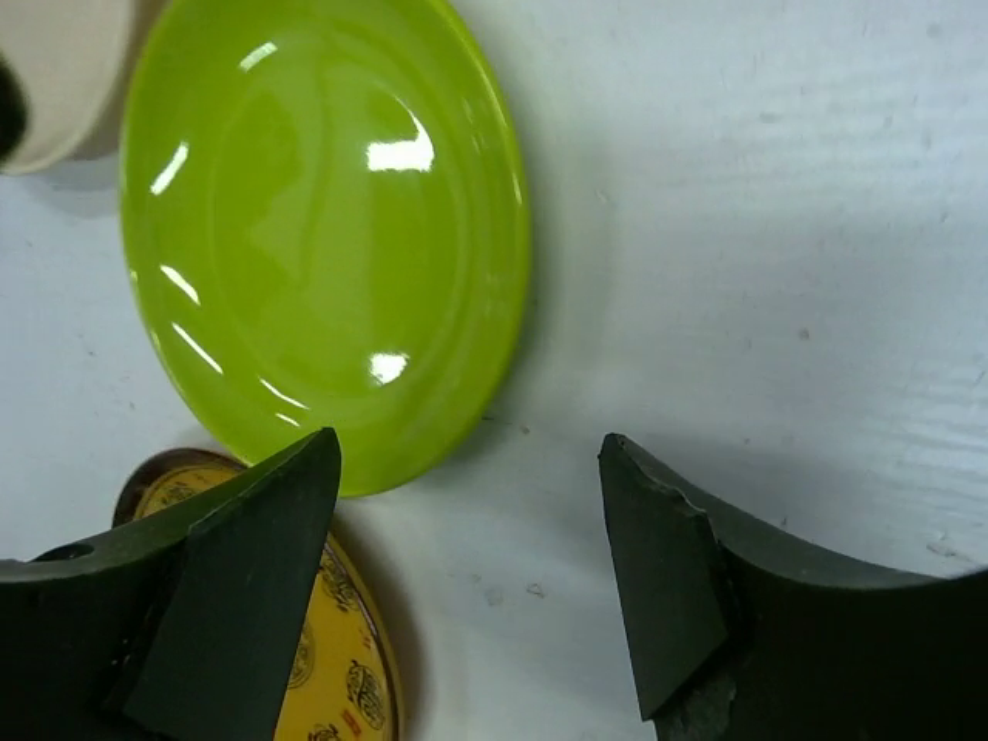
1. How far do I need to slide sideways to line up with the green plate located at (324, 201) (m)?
0.042 m left or so.
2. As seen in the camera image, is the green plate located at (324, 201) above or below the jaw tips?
The green plate located at (324, 201) appears above the jaw tips in the camera image.
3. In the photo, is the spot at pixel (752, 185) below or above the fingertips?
The spot at pixel (752, 185) appears above the fingertips in the photo.
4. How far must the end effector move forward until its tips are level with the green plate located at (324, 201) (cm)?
Roughly 6.6 cm.
